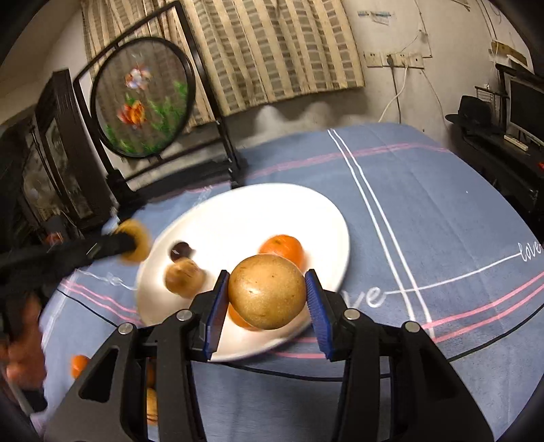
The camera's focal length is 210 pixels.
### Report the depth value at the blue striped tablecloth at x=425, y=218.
Roughly 7.7 in.

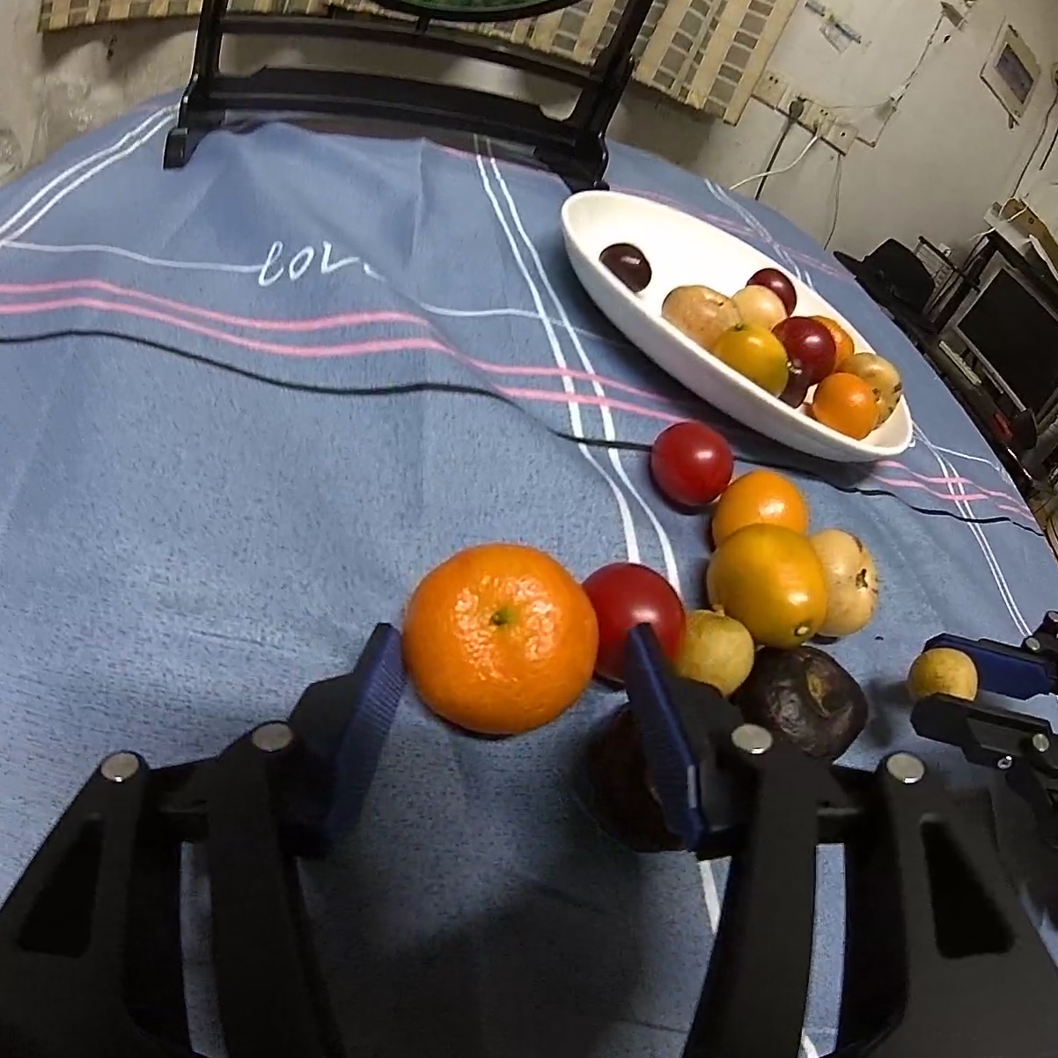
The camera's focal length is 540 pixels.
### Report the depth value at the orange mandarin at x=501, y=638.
Roughly 4.3 in.

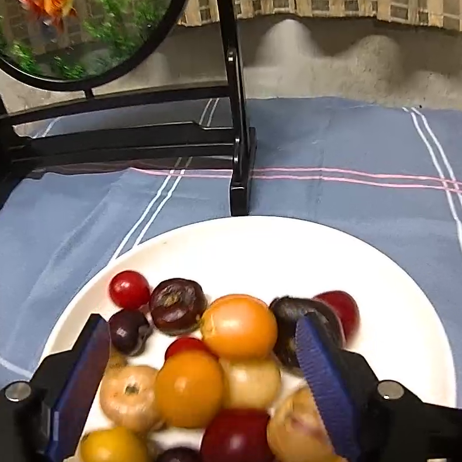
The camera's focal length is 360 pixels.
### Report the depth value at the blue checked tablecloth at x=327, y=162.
Roughly 14.7 in.

